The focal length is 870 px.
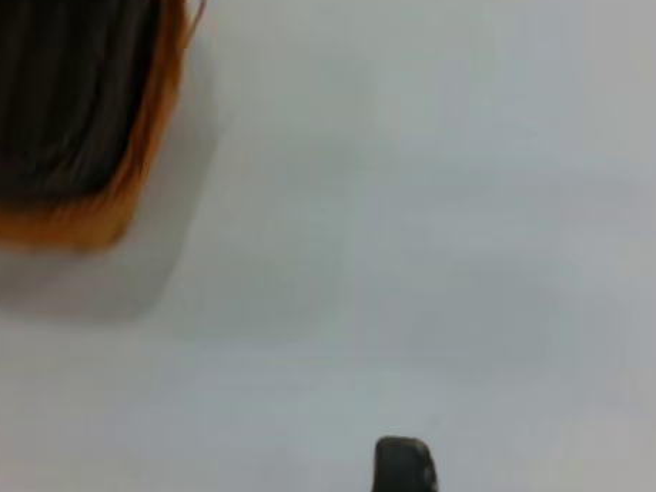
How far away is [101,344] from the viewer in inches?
18.59

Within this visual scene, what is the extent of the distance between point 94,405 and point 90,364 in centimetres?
2.3

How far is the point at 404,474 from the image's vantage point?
111mm

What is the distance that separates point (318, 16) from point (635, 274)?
0.826 ft

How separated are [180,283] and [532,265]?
0.20m

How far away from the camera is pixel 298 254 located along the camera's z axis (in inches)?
19.55

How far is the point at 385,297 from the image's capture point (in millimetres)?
487

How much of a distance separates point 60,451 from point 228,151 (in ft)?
0.65

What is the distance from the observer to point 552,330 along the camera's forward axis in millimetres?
482

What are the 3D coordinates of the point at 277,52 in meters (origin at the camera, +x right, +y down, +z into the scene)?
(-0.032, -0.123, 0.551)

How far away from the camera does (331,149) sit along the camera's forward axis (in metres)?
0.53

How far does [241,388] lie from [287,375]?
0.084ft

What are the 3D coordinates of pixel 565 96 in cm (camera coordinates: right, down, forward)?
(14.6, -9.2, 54.3)

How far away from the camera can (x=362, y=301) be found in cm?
48.6

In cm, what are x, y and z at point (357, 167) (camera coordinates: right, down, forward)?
(1.7, -4.7, 52.0)

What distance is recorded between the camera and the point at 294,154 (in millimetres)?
523

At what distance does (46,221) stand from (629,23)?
38.0 cm

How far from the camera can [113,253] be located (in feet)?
1.62
